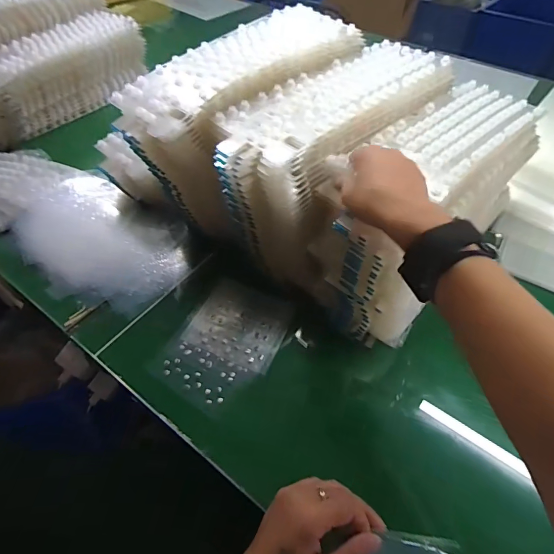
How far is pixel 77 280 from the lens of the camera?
52.7 centimetres

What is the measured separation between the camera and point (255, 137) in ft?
1.32

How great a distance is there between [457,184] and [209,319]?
337 millimetres

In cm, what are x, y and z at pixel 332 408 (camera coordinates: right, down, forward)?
(8.9, 20.9, 58.8)

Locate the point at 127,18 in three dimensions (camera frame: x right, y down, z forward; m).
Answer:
(-0.356, -0.615, 0.880)

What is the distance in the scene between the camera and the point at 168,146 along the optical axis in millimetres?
436

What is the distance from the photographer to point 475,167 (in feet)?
1.37

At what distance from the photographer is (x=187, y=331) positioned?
18.65 inches

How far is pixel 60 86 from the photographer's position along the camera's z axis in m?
0.79

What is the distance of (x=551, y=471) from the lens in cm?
20.2

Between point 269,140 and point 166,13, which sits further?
point 166,13

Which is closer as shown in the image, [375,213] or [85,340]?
[375,213]

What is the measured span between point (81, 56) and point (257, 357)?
0.78m

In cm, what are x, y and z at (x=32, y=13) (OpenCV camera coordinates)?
(-54.4, -58.4, 82.0)

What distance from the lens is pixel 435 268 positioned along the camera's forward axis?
10.30 inches

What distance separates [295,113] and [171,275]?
0.918 ft

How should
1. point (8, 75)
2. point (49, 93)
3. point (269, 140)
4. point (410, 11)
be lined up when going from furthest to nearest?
point (410, 11)
point (49, 93)
point (8, 75)
point (269, 140)

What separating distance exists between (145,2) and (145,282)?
1.35 m

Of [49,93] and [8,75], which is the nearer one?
[8,75]

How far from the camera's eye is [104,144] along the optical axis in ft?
1.97

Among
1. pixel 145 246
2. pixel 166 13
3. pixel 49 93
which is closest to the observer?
pixel 145 246

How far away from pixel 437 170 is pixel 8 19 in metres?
0.95

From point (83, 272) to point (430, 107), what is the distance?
0.54 meters
